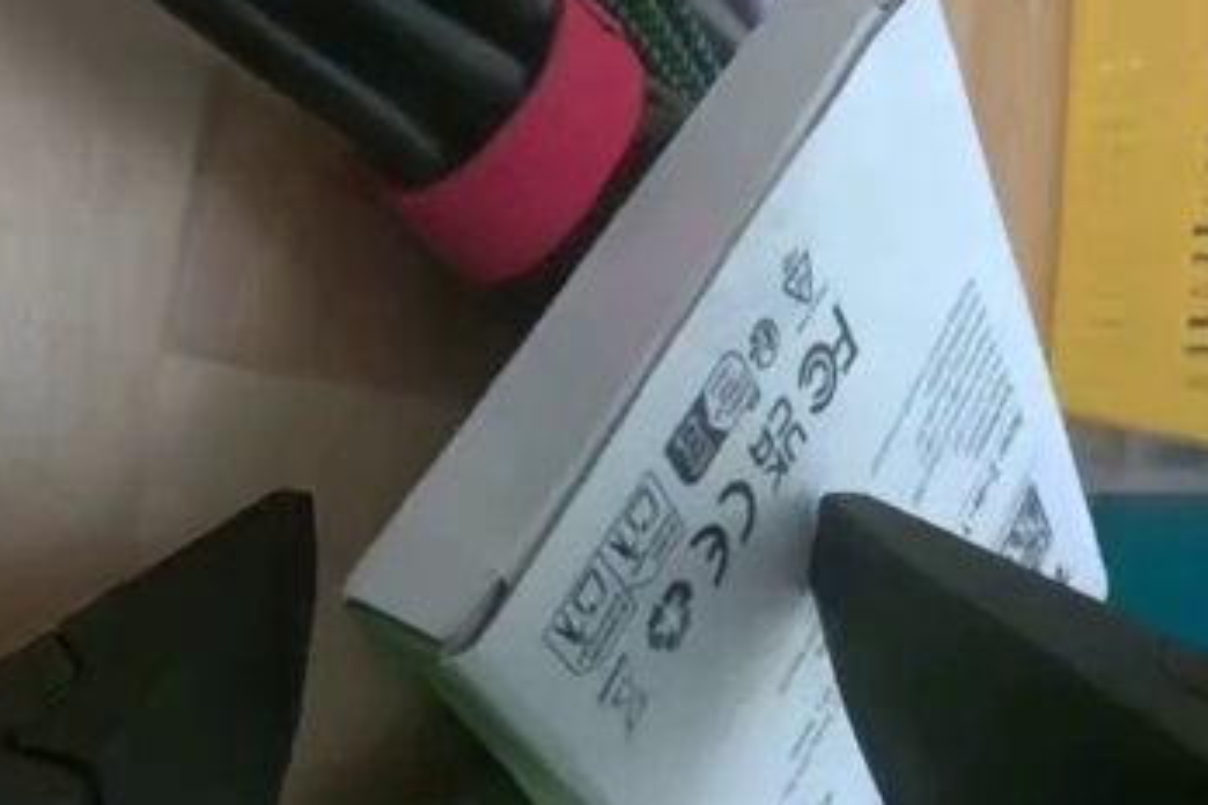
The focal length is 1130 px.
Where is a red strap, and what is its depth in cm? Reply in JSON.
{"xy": [525, 164], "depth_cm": 9.2}
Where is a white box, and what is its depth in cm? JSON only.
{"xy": [772, 508], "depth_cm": 9.6}
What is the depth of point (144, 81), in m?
0.098
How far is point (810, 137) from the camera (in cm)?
9.4
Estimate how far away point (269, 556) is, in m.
0.090
